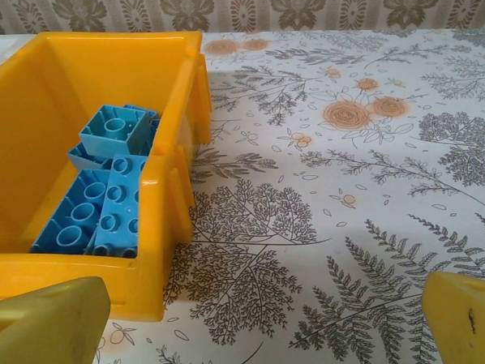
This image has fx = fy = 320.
sideways + vertical offset from gripper axis to the orange-yellow bin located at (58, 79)
Tell me briefly.
Approximately 15.2 centimeters left and 3.3 centimeters up.
How much more must the gripper move forward for its fingers to be level with the orange-yellow bin? Tell me briefly.
That'd be 17.2 centimeters.
